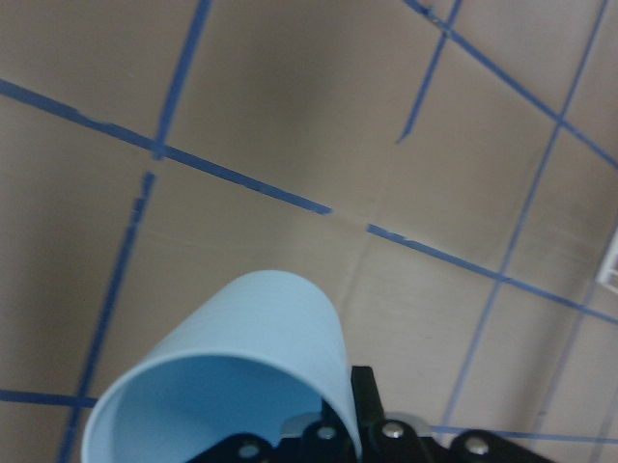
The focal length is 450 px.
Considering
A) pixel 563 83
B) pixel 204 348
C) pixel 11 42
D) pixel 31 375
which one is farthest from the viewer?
pixel 563 83

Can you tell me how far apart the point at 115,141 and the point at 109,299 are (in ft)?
0.45

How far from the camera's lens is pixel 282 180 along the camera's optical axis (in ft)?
1.46

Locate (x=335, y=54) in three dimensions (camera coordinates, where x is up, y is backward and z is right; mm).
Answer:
(176, -439, 23)

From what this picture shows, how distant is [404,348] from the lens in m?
0.58

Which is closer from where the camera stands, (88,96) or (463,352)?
(88,96)

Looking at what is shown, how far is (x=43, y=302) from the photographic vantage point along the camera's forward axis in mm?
371

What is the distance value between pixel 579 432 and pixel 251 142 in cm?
87.3

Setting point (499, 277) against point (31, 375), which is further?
point (499, 277)

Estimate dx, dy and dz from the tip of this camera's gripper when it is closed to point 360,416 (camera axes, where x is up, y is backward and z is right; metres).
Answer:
(0.006, 0.035, 0.001)

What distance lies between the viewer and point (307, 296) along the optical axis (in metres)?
0.18

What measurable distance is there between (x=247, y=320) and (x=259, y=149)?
309mm

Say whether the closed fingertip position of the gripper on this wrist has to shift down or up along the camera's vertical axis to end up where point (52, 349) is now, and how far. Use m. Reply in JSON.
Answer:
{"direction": "down", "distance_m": 0.042}

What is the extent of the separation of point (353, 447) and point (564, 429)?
919 millimetres

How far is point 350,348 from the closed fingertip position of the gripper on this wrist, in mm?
390

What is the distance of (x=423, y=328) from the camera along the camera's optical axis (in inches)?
23.33

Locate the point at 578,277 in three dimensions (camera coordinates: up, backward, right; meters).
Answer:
(-0.073, -0.737, 0.440)

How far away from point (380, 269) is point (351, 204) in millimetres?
95

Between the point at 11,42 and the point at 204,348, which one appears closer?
the point at 204,348

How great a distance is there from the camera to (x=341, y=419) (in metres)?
0.12

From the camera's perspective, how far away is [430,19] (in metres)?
0.48

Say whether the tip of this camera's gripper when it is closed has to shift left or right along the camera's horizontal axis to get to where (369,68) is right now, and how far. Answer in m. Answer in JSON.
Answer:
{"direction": "right", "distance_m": 0.047}

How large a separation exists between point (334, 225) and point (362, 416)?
14.48 inches

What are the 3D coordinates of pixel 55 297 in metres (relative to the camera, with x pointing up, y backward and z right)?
(-0.054, -0.374, -0.214)

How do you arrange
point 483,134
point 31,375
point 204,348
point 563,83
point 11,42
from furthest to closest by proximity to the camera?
point 563,83 > point 483,134 > point 31,375 > point 11,42 > point 204,348

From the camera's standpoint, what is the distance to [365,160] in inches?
19.12

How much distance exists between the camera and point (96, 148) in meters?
0.36
